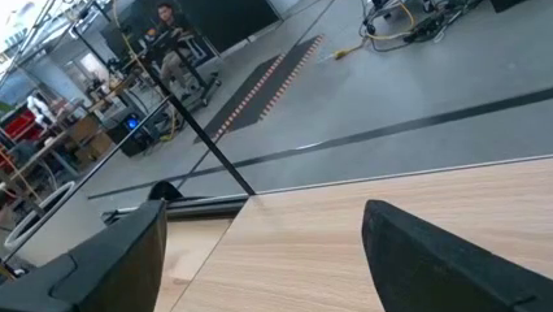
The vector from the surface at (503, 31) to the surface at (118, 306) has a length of 8.0 feet.
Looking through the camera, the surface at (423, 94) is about 6.9 feet away.
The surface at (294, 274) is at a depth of 0.9 feet.
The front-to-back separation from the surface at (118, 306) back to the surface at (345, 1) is 13.6 feet.
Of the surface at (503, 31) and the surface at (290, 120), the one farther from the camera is the surface at (290, 120).
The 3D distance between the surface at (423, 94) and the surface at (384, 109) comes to 0.6 feet.
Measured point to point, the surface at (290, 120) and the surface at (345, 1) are 6.7 feet apart.
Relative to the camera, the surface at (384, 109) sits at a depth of 7.2 feet.
